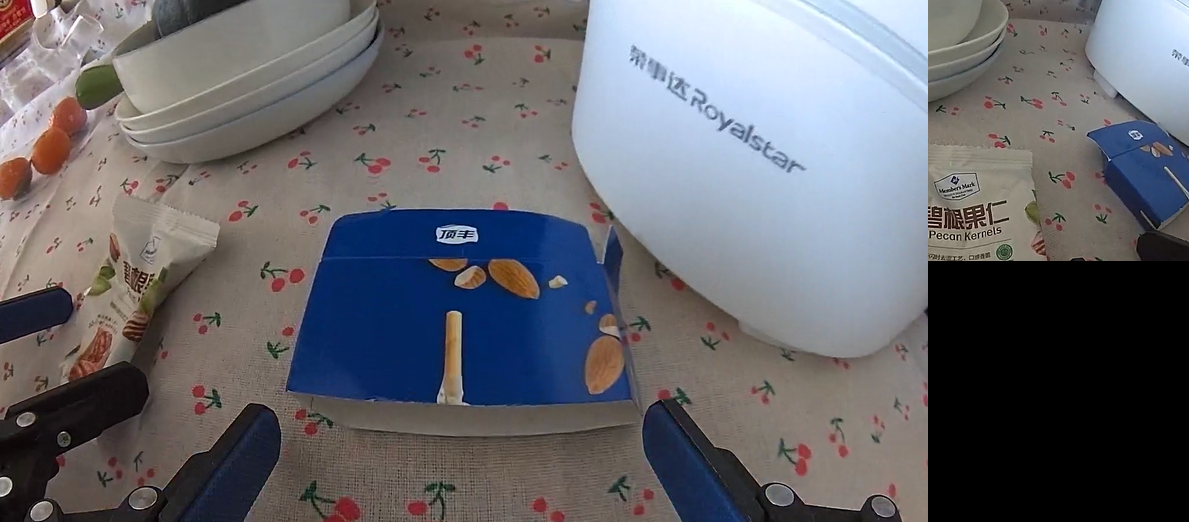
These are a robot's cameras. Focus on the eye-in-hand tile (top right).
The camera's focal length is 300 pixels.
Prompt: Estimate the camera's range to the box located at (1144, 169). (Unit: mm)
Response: 179 millimetres

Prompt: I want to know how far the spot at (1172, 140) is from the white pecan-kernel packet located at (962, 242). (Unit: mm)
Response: 176 millimetres

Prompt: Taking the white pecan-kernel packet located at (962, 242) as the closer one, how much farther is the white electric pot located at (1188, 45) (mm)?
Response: 115 millimetres

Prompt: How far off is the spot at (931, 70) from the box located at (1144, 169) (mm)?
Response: 132 millimetres

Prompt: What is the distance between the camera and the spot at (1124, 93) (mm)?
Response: 273 millimetres

